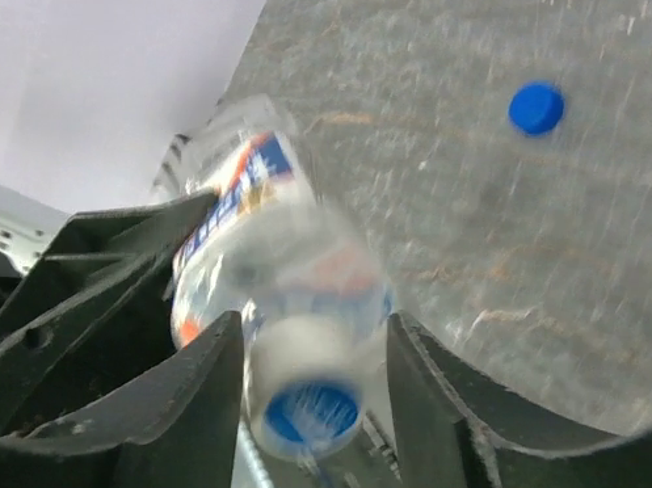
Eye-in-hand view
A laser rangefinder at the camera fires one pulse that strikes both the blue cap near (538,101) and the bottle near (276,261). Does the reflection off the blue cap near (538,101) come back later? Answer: Yes
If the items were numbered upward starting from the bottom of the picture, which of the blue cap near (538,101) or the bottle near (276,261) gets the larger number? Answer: The blue cap
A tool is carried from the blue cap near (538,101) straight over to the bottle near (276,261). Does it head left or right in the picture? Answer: Left
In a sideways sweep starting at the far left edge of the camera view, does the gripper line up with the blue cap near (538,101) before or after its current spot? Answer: After
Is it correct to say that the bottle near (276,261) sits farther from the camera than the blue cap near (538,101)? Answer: No
